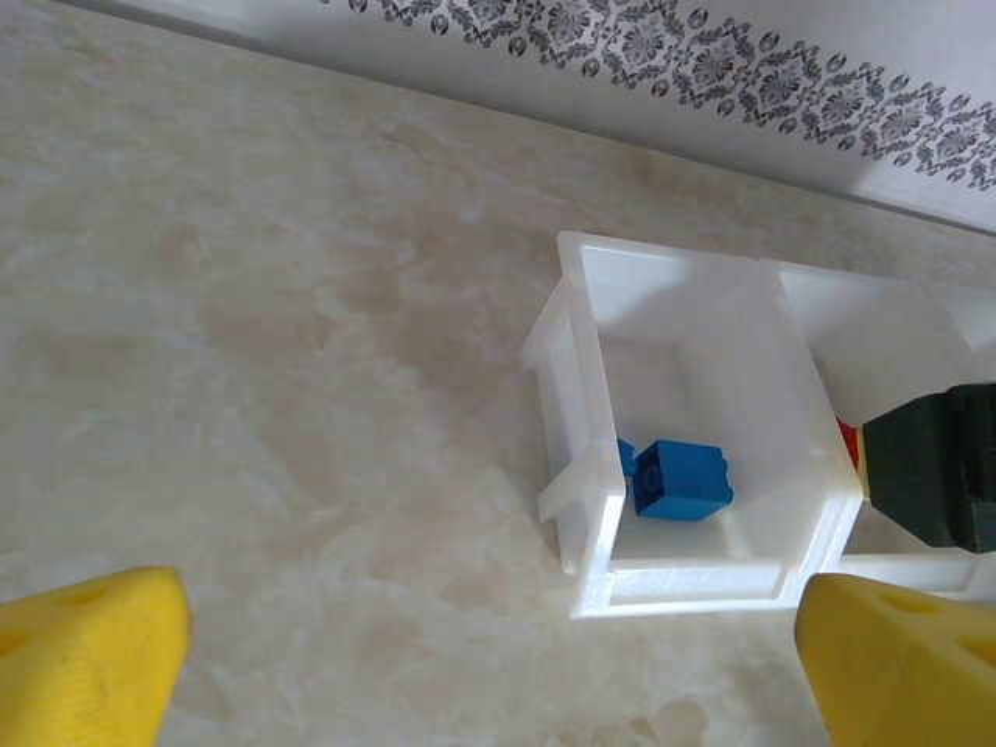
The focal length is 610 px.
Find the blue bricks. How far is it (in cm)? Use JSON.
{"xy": [682, 478], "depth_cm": 31.2}
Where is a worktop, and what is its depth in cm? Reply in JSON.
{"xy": [280, 343], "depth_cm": 32.8}
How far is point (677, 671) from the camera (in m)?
0.296
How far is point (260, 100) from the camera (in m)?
0.416
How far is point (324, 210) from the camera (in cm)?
38.2
